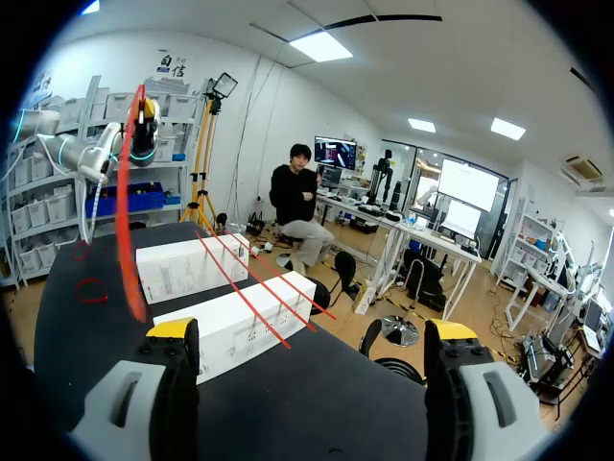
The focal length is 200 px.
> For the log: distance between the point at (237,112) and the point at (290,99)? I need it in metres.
approx. 0.994 metres
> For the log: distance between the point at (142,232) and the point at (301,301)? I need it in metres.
approx. 0.705 metres
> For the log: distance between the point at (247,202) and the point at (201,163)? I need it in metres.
approx. 0.961 metres
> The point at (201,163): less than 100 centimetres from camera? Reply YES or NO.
NO
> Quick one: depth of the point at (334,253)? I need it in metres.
approx. 2.715 metres
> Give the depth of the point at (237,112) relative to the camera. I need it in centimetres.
approx. 217.6 centimetres
